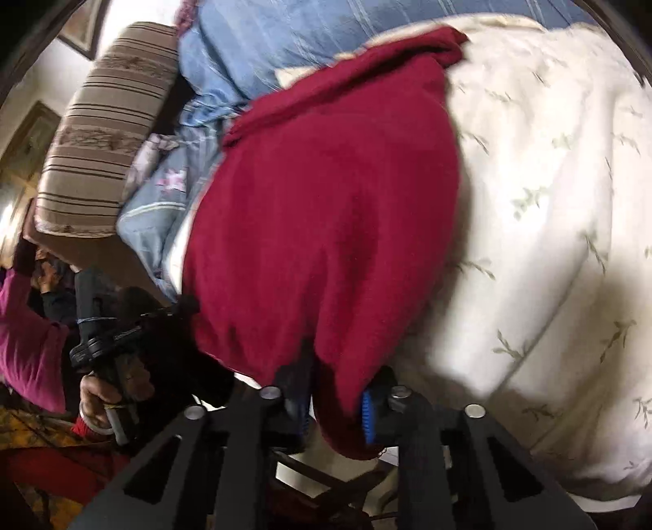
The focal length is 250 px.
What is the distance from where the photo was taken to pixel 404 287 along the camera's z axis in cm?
9.5

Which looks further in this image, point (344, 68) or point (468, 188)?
point (344, 68)

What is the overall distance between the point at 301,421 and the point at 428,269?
0.074m

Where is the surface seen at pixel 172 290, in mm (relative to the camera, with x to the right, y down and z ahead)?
(-290, 25, 399)

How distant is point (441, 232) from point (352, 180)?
0.180 ft

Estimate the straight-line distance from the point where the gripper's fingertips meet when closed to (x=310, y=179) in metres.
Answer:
0.101

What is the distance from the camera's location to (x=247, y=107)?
21.68 inches

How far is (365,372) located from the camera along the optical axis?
91 millimetres

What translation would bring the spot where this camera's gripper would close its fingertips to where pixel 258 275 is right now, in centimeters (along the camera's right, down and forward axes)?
(-5.1, -3.7, 4.3)

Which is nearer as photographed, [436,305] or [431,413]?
[431,413]

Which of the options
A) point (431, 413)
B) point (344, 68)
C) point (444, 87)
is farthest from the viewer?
point (344, 68)

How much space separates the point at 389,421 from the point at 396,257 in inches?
2.43

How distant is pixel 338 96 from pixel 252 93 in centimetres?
45.8

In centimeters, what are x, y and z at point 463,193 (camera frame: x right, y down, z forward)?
(7.5, -4.6, 12.0)

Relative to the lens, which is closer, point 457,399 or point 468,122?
point 457,399

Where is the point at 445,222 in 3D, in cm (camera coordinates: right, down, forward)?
(5.1, -2.4, 10.1)

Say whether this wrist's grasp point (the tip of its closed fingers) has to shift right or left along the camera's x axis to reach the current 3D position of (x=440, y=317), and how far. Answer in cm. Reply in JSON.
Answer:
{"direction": "right", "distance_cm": 5.2}

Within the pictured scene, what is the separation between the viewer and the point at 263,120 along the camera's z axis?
278 mm

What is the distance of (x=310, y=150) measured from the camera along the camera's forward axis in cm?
16.4

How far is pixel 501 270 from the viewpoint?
0.321 feet

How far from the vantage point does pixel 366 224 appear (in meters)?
0.114

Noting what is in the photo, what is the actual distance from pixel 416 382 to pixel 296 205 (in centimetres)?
12.3

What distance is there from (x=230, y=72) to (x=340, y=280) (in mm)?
724

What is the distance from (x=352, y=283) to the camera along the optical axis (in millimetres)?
107

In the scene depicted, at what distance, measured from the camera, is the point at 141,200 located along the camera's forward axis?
47.2cm

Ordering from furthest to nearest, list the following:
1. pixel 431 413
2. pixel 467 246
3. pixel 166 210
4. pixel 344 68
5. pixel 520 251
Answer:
1. pixel 166 210
2. pixel 344 68
3. pixel 467 246
4. pixel 520 251
5. pixel 431 413

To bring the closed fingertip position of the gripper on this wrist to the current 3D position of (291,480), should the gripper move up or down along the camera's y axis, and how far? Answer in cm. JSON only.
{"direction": "down", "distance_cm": 41.9}
